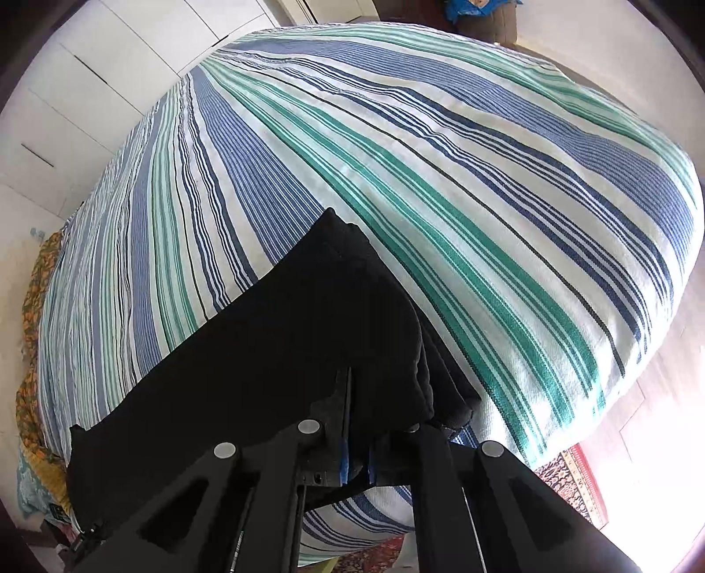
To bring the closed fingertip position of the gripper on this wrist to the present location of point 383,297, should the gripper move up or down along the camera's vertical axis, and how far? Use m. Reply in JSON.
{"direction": "up", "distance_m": 0.039}

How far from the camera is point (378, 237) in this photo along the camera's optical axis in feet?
0.541

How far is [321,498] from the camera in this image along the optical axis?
0.113m

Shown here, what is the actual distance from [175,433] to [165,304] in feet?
0.470

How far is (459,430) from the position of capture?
112mm

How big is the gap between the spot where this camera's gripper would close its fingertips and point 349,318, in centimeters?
3.2

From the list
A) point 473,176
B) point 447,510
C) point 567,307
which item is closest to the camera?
point 447,510

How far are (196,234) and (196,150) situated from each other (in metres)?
0.201

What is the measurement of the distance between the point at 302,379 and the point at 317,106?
28.0cm

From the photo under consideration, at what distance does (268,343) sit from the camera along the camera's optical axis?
0.158 metres

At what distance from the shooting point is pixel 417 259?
0.151 metres

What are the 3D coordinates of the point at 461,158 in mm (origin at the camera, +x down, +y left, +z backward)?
(-100, -74, -160)

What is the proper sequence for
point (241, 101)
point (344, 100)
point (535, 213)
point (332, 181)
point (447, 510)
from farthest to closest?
1. point (241, 101)
2. point (344, 100)
3. point (332, 181)
4. point (535, 213)
5. point (447, 510)

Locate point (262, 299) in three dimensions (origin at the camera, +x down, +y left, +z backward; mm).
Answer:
(-2, 62, -172)

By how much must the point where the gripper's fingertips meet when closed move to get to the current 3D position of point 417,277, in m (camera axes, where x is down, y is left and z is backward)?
(-0.050, -0.033, -0.019)

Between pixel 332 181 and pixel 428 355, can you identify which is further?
pixel 332 181

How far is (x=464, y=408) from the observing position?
111mm

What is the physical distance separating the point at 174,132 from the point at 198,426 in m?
0.633

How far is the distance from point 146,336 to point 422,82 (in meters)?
0.406

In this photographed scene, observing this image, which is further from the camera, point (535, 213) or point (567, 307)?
point (535, 213)

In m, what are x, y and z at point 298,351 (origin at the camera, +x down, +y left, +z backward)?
(0.028, 0.033, -0.149)

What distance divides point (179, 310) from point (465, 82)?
36.0 cm

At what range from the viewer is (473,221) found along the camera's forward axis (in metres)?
0.144

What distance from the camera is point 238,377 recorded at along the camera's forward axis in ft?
0.515

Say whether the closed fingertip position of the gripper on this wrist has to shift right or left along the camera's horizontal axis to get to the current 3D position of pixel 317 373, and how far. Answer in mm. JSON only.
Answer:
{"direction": "left", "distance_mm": 22}

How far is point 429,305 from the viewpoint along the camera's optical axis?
0.141 m
